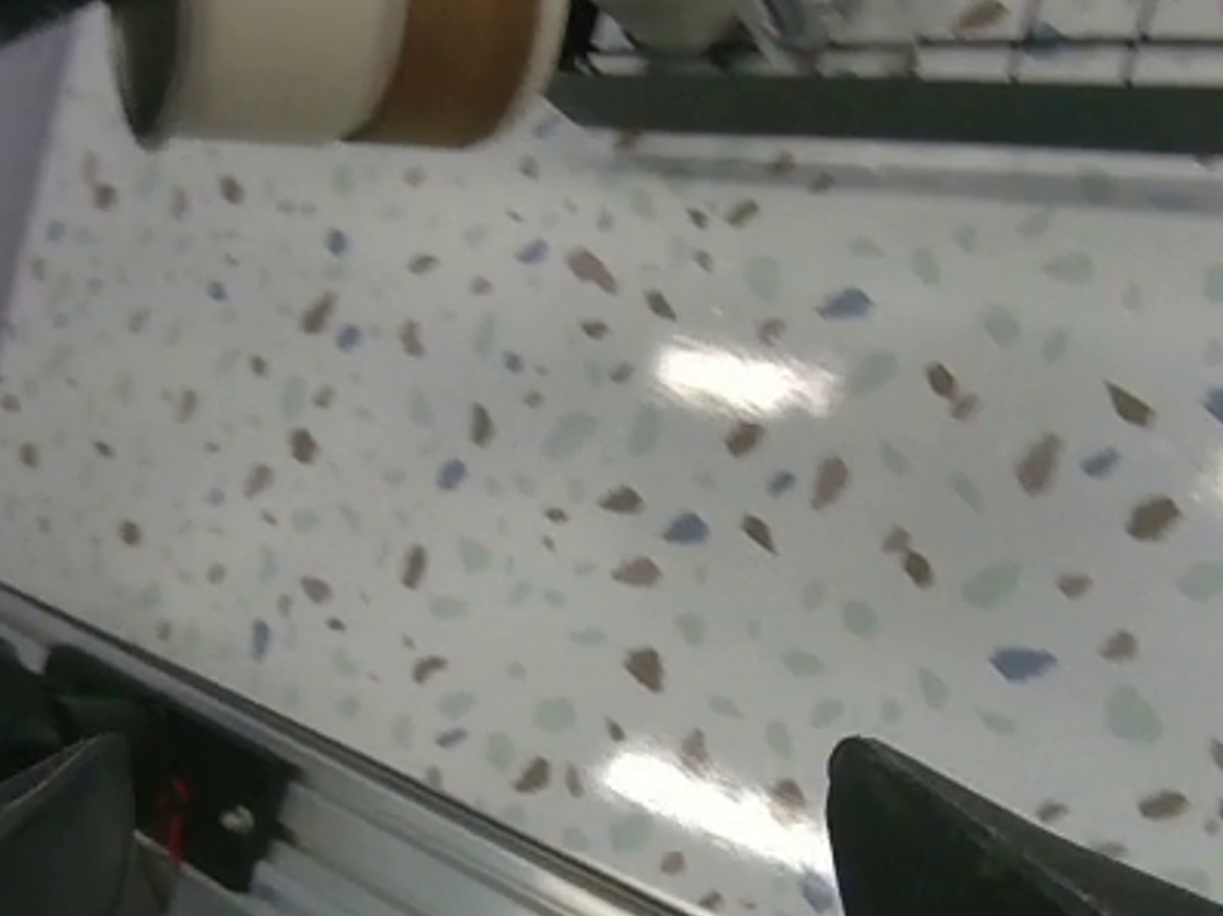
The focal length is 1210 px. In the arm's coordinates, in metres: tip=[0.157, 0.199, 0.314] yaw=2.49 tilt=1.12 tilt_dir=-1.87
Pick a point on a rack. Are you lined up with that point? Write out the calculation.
Rack: pixel (1110, 7)
Where the gripper would land if lowered straight down: (1026, 781)
Gap right in the image ≈ 0.043 m
Gap up in the image ≈ 0.257 m
Image right, in the arm's axes = (cos(yaw), sin(yaw)) = (cos(2.49), sin(2.49)) = (-0.795, 0.606)
Image up, in the arm's axes = (-sin(yaw), cos(yaw)) = (-0.606, -0.795)
Move = gap right · image right + gap up · image up = 0.043 · (-0.795, 0.606) + 0.257 · (-0.606, -0.795) = (-0.190, -0.178) m
Target = tip + move = (0.157, 0.199) + (-0.190, -0.178) = (-0.033, 0.021) m
Length of the move = √((-0.190)² + (-0.178)²) = 0.260 m
Lined up (within 0.02 m)? 0.260 ≥ 0.02, so no
